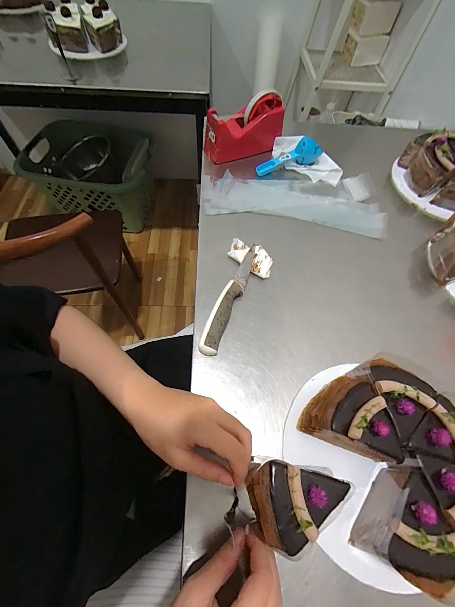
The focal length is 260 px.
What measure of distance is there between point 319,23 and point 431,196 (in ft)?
3.278

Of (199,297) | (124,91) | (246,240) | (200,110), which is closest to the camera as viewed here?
(199,297)

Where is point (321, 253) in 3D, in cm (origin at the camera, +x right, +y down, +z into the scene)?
(15.7, -8.4, 43.5)

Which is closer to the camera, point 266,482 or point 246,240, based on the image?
point 266,482

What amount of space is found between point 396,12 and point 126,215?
1.281m

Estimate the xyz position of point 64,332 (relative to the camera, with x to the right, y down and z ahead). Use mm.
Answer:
(-214, 38, 341)

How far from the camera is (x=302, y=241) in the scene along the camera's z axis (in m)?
0.446

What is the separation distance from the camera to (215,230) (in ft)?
1.480

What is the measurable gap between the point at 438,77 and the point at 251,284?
1.094 meters

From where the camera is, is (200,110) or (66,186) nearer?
(200,110)

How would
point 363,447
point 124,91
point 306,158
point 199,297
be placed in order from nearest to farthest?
point 363,447 < point 199,297 < point 306,158 < point 124,91

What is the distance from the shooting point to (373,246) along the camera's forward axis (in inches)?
17.70

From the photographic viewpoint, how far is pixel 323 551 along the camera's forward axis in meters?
0.259

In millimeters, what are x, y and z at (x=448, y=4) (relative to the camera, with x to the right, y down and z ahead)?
(634, -858, 748)

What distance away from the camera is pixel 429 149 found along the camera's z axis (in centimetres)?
50.7

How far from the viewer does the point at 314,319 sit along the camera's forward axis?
0.393 metres

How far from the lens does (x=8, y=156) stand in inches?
56.96

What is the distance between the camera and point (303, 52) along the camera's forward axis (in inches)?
41.98

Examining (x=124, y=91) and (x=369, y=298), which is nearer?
(x=369, y=298)

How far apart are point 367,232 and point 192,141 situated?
3.431 feet

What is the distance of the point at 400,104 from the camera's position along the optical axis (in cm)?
93.6

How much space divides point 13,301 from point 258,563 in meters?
0.371

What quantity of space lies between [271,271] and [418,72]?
104.1cm
